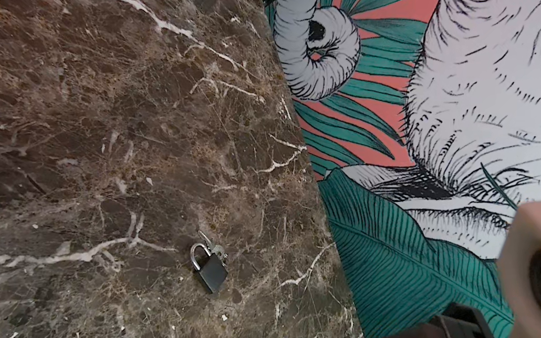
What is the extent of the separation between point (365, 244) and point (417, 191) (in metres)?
0.144

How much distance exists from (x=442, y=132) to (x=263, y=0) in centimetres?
43.6

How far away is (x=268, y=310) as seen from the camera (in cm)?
44.3

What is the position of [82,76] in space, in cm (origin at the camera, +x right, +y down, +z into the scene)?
(-16.7, -7.5, 35.1)

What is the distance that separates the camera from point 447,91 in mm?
599

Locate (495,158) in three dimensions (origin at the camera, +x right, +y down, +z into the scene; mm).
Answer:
(376, -15, 560)

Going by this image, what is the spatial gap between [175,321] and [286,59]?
1.884 feet

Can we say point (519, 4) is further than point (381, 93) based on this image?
No

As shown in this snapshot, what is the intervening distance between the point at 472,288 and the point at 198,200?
0.504 meters

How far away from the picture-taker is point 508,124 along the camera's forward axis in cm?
54.9

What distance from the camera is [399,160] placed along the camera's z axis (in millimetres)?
650

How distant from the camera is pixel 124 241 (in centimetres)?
32.5

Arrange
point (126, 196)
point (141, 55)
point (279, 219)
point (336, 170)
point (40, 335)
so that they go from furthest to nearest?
1. point (336, 170)
2. point (279, 219)
3. point (141, 55)
4. point (126, 196)
5. point (40, 335)

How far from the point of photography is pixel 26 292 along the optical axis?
0.841 ft

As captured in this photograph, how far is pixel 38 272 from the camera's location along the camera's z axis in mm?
266

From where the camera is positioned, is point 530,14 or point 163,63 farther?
point 530,14

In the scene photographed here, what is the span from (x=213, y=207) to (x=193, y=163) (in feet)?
0.175

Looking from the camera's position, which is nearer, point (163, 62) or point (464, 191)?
point (163, 62)

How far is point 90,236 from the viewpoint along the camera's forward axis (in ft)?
0.996

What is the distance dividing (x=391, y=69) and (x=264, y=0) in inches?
11.72

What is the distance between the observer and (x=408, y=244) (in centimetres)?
64.5

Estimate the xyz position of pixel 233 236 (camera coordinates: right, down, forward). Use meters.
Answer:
(-0.044, 0.080, 0.436)

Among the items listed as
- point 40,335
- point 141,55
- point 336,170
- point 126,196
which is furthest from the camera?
point 336,170
